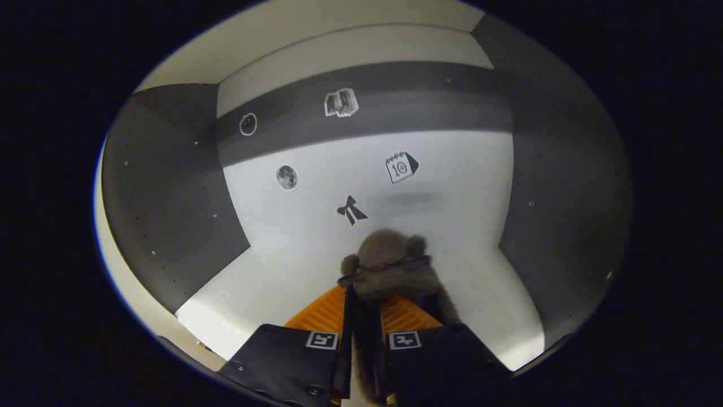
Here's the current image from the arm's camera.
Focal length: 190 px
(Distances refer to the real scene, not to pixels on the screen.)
The segment joining the spot at pixel (x=286, y=297) and the spot at pixel (x=427, y=127) has a length of 32 centimetres.
The distance between the camera and the spot at pixel (x=308, y=271) comes out to 26 centimetres.
The camera depth at the spot at pixel (x=288, y=147) is 24 centimetres.
